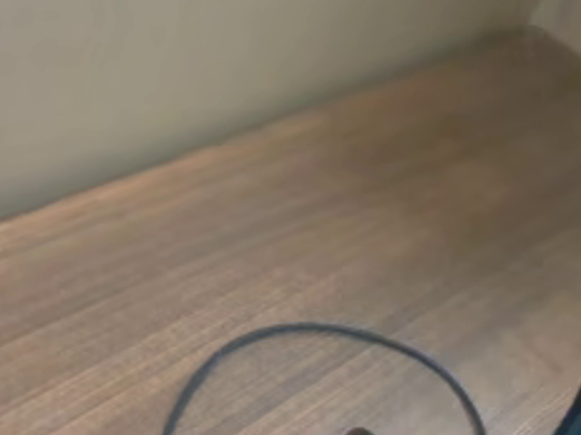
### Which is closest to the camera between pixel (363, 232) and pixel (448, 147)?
pixel (363, 232)

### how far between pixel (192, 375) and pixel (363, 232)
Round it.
21 cm

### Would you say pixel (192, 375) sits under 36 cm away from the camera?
no

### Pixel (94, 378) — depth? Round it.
52 cm

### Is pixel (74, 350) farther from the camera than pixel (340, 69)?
no

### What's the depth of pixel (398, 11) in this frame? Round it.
82 cm

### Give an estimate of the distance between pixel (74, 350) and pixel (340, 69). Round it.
41 cm

